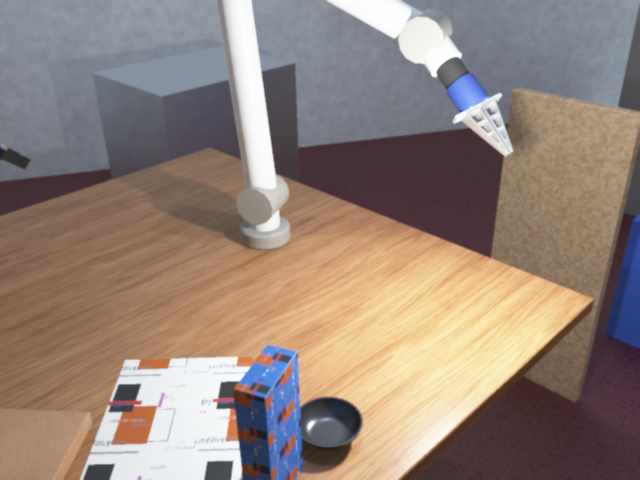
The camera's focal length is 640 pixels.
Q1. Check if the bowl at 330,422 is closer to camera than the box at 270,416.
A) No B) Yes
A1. A)

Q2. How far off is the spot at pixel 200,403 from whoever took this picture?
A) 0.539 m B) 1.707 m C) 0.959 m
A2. C)

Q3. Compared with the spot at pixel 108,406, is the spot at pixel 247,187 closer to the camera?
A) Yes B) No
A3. B)

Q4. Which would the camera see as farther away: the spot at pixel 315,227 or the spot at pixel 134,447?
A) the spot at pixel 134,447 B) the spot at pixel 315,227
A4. B)

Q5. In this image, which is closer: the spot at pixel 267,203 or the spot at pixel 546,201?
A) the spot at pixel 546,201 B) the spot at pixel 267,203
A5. B)

